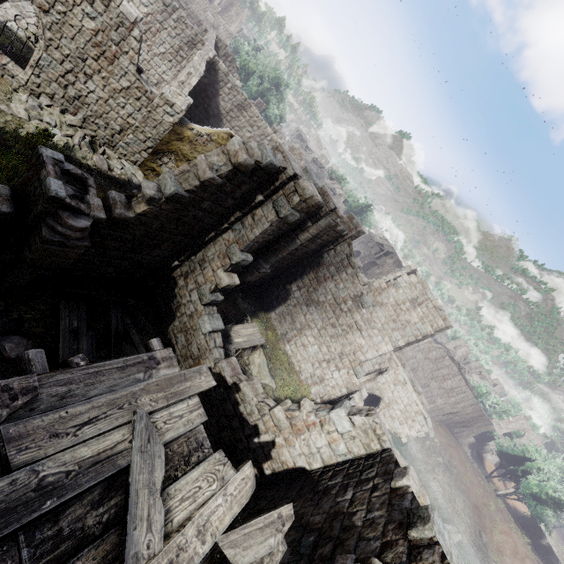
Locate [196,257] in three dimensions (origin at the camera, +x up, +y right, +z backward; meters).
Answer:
(0.96, -3.39, -11.12)

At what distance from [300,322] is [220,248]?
32.4 ft

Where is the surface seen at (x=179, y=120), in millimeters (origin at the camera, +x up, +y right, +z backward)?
(8503, -5398, -14828)

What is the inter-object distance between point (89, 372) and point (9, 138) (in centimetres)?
1296

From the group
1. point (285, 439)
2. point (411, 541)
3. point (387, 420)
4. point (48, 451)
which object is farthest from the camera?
point (387, 420)

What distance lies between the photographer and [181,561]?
9.07ft

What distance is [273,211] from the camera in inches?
383

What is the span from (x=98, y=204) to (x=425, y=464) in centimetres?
4533

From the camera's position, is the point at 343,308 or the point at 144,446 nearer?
the point at 144,446

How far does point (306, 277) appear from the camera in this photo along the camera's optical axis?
18922mm

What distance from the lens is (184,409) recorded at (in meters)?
3.82

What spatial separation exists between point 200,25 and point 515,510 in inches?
3825

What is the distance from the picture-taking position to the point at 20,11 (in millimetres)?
16531

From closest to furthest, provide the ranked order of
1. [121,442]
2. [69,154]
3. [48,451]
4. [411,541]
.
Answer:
[48,451], [121,442], [411,541], [69,154]

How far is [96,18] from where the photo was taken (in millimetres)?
11758

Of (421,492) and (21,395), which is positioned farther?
(421,492)

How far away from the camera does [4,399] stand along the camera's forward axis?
2.46 metres

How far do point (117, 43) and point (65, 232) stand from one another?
11.1 meters

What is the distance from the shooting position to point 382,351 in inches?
819

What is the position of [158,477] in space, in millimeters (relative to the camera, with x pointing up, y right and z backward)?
(-2086, -1323, -3014)

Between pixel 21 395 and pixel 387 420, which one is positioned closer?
pixel 21 395

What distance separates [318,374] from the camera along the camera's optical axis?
18.2 metres

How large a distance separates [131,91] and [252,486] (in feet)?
55.4
